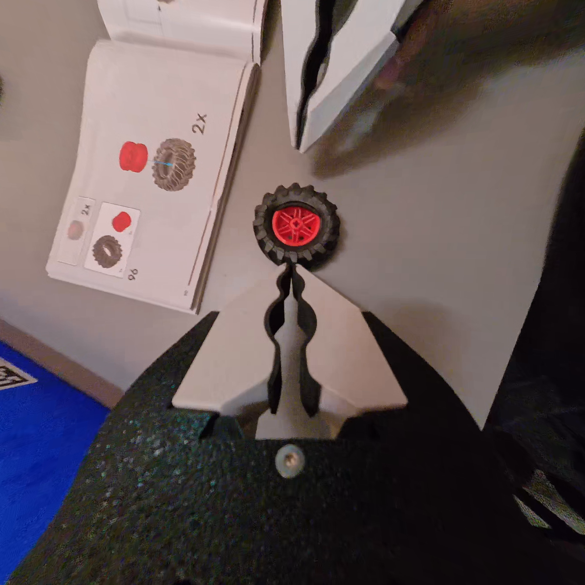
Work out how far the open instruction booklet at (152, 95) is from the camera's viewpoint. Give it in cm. Roughly 18.8 centimeters from the viewpoint.
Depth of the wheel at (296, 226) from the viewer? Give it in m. Depth: 0.165 meters.
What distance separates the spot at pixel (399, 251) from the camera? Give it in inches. Roughly 6.8 inches.
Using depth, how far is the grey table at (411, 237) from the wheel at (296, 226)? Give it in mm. My estimate is 82 millimeters.
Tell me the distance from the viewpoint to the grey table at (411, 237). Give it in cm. I'd estimate 17.3 centimeters.
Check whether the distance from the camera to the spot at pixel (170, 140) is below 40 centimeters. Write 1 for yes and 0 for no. 1
